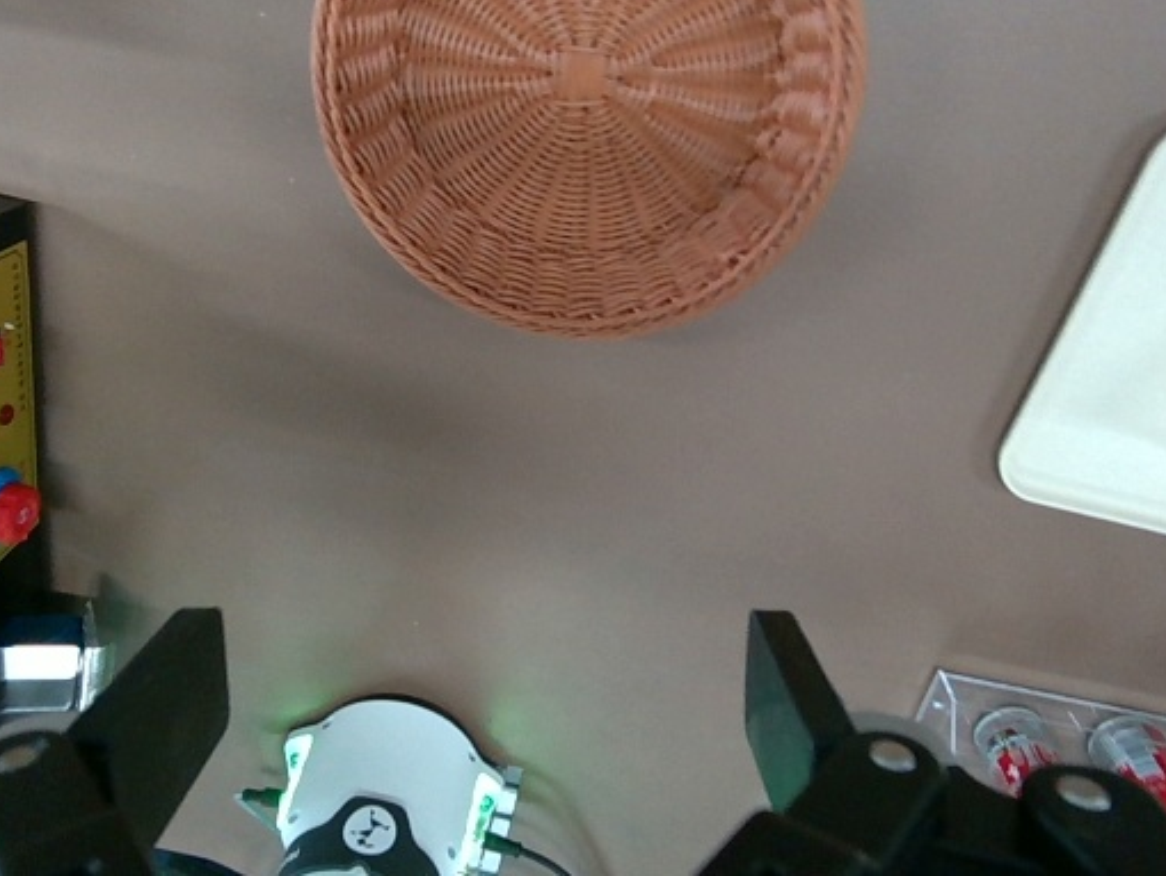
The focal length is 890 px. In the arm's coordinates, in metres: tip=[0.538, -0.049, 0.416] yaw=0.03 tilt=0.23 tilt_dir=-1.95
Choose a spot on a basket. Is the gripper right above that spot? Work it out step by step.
Basket: pixel (586, 53)
Where the gripper would land: (595, 181)
Error right in the image ≈ -0.006 m
Error up in the image ≈ 0.074 m
Image right, in the arm's axes = (cos(yaw), sin(yaw)) = (cos(0.03), sin(0.03)) = (1.000, 0.030)
Image up, in the arm's axes = (-sin(yaw), cos(yaw)) = (-0.030, 1.000)
Move = error right · image right + error up · image up = -0.006 · (1.000, 0.030) + 0.074 · (-0.030, 1.000) = (-0.008, 0.074) m
Goal = tip + move = (0.538, -0.049) + (-0.008, 0.074) = (0.530, 0.025) m
Distance to move = √((-0.008)² + 0.074²) = 0.074 m
Lined up (within 0.02 m)? 0.074 ≥ 0.02, so no
